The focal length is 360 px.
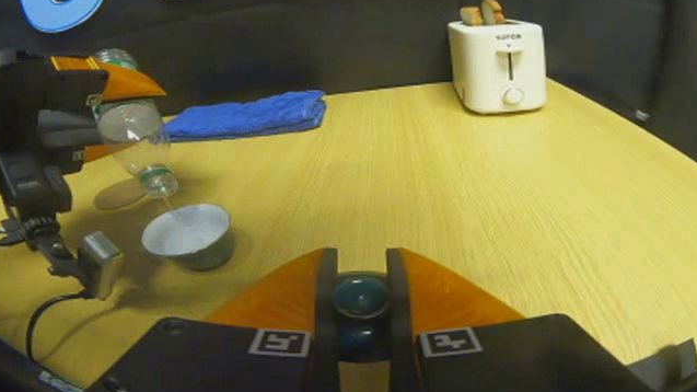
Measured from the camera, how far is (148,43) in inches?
22.81

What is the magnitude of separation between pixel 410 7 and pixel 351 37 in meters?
0.129

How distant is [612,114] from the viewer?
42.3 cm

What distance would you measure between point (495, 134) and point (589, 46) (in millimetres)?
410

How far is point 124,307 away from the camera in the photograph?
249 mm

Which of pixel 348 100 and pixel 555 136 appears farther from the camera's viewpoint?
pixel 348 100

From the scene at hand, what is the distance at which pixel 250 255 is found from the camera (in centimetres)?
30.5

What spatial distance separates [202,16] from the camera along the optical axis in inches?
21.39

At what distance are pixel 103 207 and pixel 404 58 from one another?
1.958 ft

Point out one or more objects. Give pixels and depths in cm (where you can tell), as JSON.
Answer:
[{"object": "folded blue towel", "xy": [248, 115], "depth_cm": 58.7}, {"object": "bottle", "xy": [139, 145]}, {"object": "dark teal teacup lid", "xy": [360, 298], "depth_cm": 11.7}, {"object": "small box", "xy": [100, 263]}, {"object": "white toaster", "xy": [498, 65], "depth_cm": 42.2}, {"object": "round wooden table", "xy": [533, 216], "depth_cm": 28.5}]

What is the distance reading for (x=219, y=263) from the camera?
0.949ft

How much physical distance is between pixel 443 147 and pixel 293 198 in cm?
20.1

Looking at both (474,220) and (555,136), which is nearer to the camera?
(474,220)

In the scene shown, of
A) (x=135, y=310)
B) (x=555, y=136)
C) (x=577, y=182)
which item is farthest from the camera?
(x=555, y=136)

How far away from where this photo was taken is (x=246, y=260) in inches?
11.77

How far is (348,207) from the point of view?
0.351m

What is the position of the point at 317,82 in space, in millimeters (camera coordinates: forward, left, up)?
(659, 63, 253)

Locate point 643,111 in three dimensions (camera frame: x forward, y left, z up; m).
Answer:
(0.606, -0.720, 0.185)
